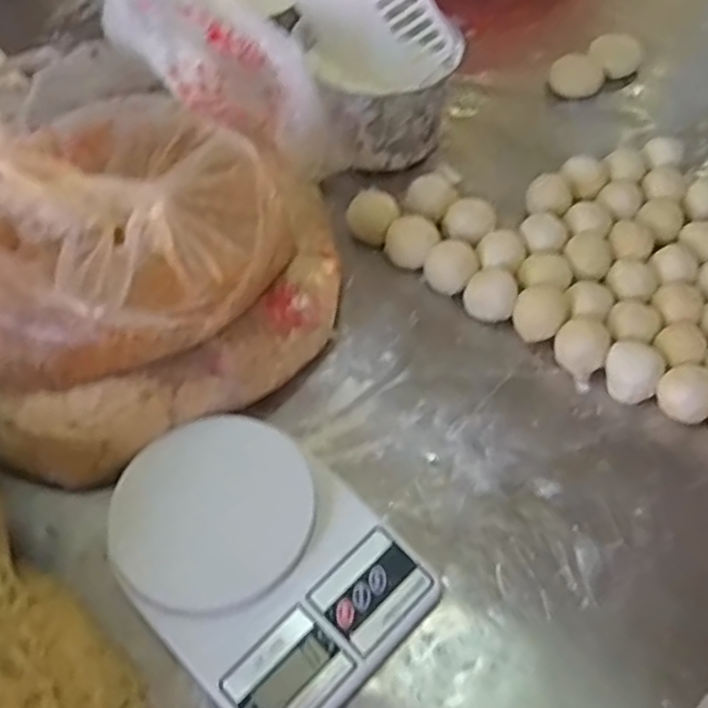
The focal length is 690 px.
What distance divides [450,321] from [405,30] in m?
0.275

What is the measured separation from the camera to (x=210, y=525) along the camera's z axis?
1.549 feet

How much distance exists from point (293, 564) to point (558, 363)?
10.42 inches

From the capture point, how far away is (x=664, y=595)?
447 mm

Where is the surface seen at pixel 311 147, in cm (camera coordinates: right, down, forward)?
(-3.7, -18.2, 63.3)

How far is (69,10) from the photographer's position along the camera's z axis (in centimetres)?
86.3

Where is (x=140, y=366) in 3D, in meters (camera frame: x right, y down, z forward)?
(-0.145, 0.010, 0.482)

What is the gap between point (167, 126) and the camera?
546 millimetres

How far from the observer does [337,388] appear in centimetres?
55.5

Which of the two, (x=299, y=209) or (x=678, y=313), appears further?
(x=299, y=209)

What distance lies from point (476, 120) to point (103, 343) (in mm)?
464

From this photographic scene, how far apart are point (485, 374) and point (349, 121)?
262mm

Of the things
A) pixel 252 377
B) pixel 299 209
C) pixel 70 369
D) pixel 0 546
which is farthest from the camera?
pixel 299 209

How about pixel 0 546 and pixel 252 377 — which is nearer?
pixel 0 546

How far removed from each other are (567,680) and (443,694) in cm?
8.1

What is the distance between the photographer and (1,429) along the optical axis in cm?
49.7

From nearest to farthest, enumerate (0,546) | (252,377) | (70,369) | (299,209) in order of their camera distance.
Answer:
(0,546) → (70,369) → (252,377) → (299,209)

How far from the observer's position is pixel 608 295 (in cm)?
55.6

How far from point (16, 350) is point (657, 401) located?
1.514ft

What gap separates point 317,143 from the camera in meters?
0.633

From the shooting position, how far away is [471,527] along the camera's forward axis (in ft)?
1.599

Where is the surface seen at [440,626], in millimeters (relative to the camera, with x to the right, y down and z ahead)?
(58, 183, 445)

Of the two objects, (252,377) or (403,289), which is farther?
(403,289)
